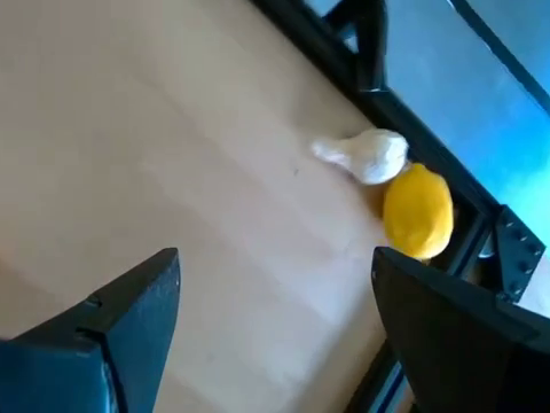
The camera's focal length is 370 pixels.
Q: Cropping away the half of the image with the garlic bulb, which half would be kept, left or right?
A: left
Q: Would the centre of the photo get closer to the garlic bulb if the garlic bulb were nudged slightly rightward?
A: no
